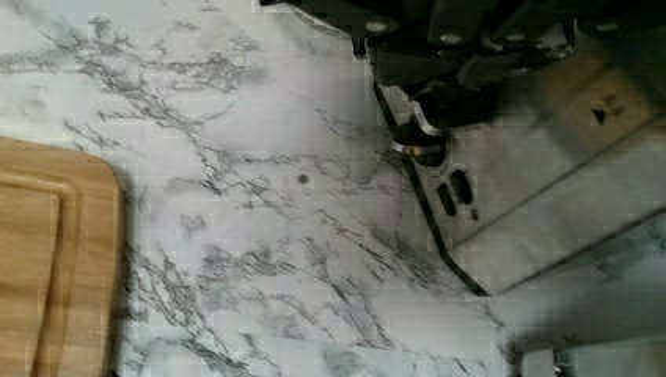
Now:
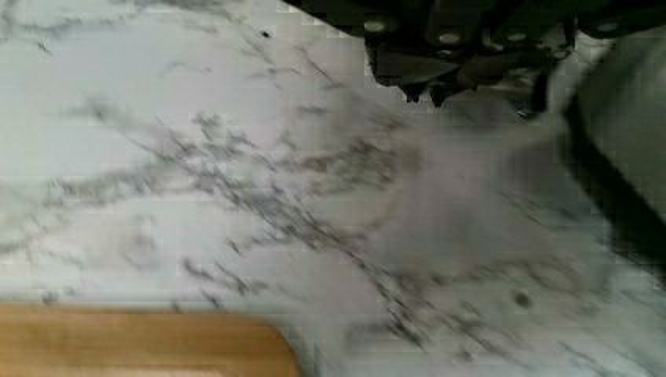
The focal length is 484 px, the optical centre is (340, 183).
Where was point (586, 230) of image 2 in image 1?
[370, 142]
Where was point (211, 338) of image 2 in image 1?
[64, 163]
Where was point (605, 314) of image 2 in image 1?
[359, 197]
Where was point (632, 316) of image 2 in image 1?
[378, 201]
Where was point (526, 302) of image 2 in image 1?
[306, 181]
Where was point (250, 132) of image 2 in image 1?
[132, 36]
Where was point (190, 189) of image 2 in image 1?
[77, 72]
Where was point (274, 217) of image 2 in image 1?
[136, 100]
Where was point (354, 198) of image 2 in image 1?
[201, 96]
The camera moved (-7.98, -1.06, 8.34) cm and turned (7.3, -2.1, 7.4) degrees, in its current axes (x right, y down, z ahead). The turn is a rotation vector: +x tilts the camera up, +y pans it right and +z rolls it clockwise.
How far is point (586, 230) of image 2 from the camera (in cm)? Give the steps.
Same point in image 1: (370, 142)
Lens distortion: small
Without the rotation = (370, 142) rotated by (-7.3, 2.1, -7.4) degrees = (386, 199)
Parallax in x = 386 − 586 = -200 px
Pixels from centre = 386 − 340 = 46 px
Depth = (focal length × move right − pixels from centre × move ahead) ÷ parallax = (484 × (-7.98) − 46 × 8.34) ÷ (-200) = (-3862.32 − 383.64) ÷ (-200) = -4245.96 ÷ (-200) = 21.2 cm
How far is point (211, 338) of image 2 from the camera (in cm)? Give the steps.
Same point in image 1: (64, 163)
Lens distortion: small
Without the rotation = (64, 163) rotated by (-7.3, 2.1, -7.4) degrees = (89, 259)
Parallax in x = 89 − 211 = -122 px
Pixels from centre = 89 − 340 = -251 px
Depth = (focal length × move right − pixels from centre × move ahead) ÷ parallax = (484 × (-7.98) − (-251) × 8.34) ÷ (-122) = (-3862.32 − (-2093.34)) ÷ (-122) = -1768.98 ÷ (-122) = 14.5 cm
